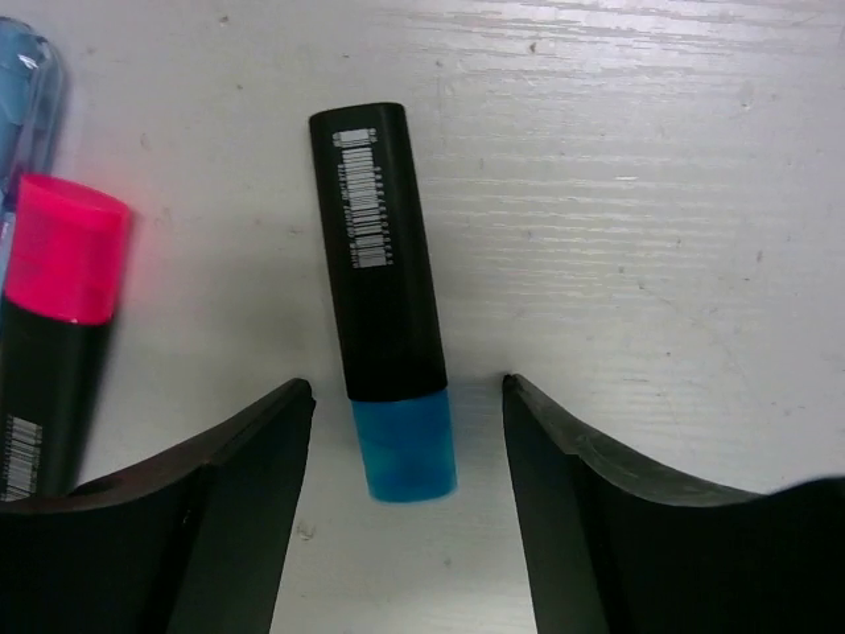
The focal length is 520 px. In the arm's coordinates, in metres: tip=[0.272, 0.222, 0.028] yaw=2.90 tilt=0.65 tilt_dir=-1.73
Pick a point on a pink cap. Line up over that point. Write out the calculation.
Pink cap: pixel (71, 227)
Spot straight below the gripper: (406, 388)
Gap right in the image ≈ -0.083 m
Gap up in the image ≈ 0.047 m
Image right, in the arm's axes = (cos(yaw), sin(yaw)) = (cos(2.90), sin(2.90)) = (-0.971, 0.239)
Image up, in the arm's axes = (-sin(yaw), cos(yaw)) = (-0.239, -0.971)
Move = gap right · image right + gap up · image up = -0.083 · (-0.971, 0.239) + 0.047 · (-0.239, -0.971) = (0.069, -0.065) m
Goal = tip + move = (0.272, 0.222) + (0.069, -0.065) = (0.341, 0.157) m
Distance to move = √(0.069² + (-0.065)²) = 0.095 m
Lined up before the move (within 0.02 m)? 0.095 ≥ 0.02, so no
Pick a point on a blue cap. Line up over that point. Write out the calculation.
Blue cap: pixel (403, 435)
Spot straight below the gripper: (406, 388)
Gap right in the image ≈ 0.000 m
Gap up in the image ≈ -0.009 m
Image right, in the arm's axes = (cos(yaw), sin(yaw)) = (cos(2.90), sin(2.90)) = (-0.971, 0.239)
Image up, in the arm's axes = (-sin(yaw), cos(yaw)) = (-0.239, -0.971)
Move = gap right · image right + gap up · image up = 0.000 · (-0.971, 0.239) + (-0.009) · (-0.239, -0.971) = (0.002, 0.009) m
Goal = tip + move = (0.272, 0.222) + (0.002, 0.009) = (0.274, 0.231) m
Distance to move = √(0.002² + 0.009²) = 0.009 m
Lined up before the move (within 0.02 m)? 0.009 < 0.02, so yes
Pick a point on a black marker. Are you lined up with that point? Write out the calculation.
Black marker: pixel (374, 231)
Spot straight below the gripper: (406, 388)
Gap right in the image ≈ -0.007 m
Gap up in the image ≈ 0.045 m
Image right, in the arm's axes = (cos(yaw), sin(yaw)) = (cos(2.90), sin(2.90)) = (-0.971, 0.239)
Image up, in the arm's axes = (-sin(yaw), cos(yaw)) = (-0.239, -0.971)
Move = gap right · image right + gap up · image up = -0.007 · (-0.971, 0.239) + 0.045 · (-0.239, -0.971) = (-0.004, -0.045) m
Goal = tip + move = (0.272, 0.222) + (-0.004, -0.045) = (0.268, 0.177) m
Distance to move = √((-0.004)² + (-0.045)²) = 0.045 m
Lined up (within 0.02 m)? 0.045 ≥ 0.02, so no
